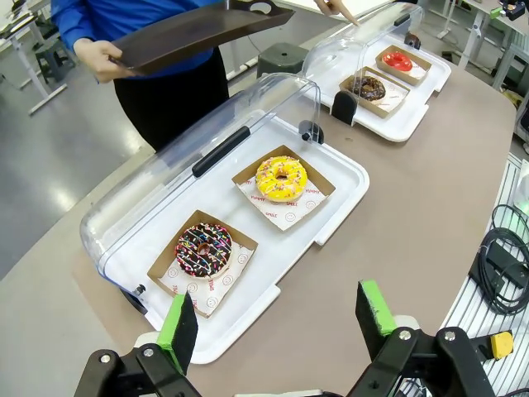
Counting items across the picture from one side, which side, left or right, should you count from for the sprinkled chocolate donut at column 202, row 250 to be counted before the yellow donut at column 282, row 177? left
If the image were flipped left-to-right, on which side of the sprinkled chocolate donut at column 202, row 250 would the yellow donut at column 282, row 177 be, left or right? left
